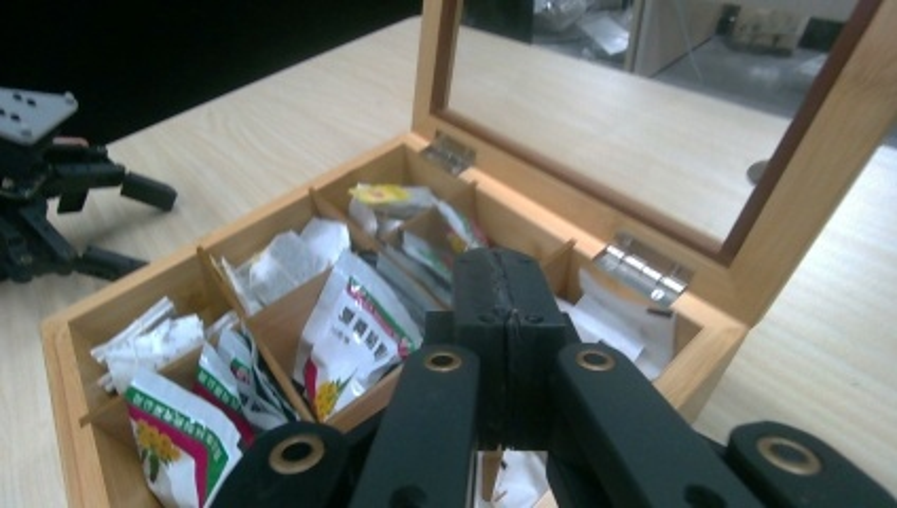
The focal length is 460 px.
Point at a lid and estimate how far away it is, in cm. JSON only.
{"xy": [639, 149], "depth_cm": 20.2}
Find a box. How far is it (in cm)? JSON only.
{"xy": [553, 214], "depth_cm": 23.5}
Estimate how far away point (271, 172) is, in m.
0.429
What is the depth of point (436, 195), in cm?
29.0
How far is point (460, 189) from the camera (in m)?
0.261
